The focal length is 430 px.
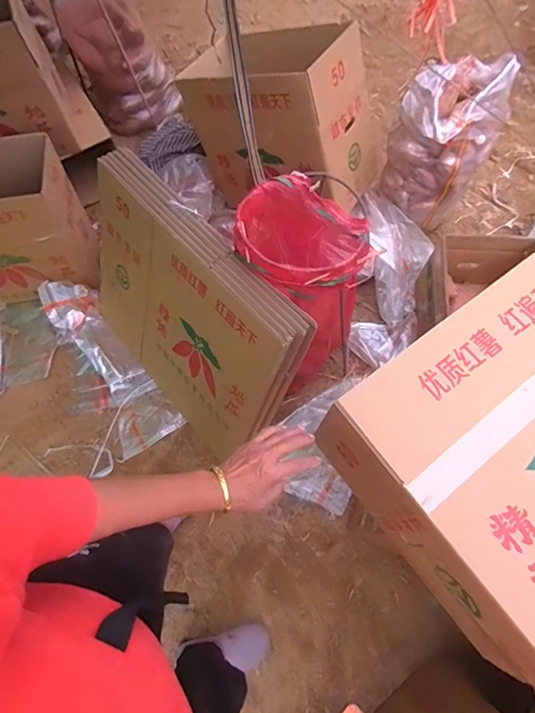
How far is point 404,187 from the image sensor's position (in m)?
1.394

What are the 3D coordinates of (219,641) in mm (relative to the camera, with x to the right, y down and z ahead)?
(-125, 749, 1138)

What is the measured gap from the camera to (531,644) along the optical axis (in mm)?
518

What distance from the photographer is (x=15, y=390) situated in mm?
1524

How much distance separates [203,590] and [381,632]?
1.630ft

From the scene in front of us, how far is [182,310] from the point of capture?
3.828 feet

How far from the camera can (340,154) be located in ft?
4.141

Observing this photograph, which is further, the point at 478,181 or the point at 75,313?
the point at 478,181

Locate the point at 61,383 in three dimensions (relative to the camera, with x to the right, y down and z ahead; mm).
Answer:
(-731, 95, 1535)

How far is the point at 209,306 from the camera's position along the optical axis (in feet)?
3.423

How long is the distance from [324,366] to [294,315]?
0.504 m

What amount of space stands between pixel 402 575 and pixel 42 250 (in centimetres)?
148.5

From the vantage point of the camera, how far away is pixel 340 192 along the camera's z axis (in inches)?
51.51

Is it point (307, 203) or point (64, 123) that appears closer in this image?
point (307, 203)

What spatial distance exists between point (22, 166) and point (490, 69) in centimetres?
146.5

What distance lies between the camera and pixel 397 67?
6.666ft

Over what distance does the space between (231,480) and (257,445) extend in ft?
0.205

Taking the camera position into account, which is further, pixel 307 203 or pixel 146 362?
pixel 146 362

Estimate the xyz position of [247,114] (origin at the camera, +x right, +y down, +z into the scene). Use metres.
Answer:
(-0.046, -0.563, 1.006)

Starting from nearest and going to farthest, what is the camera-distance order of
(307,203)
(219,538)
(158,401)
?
(307,203) → (219,538) → (158,401)

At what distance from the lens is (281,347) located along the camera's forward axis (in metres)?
0.915

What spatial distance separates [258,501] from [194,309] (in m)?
0.646

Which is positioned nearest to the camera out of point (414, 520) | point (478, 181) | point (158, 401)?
point (414, 520)
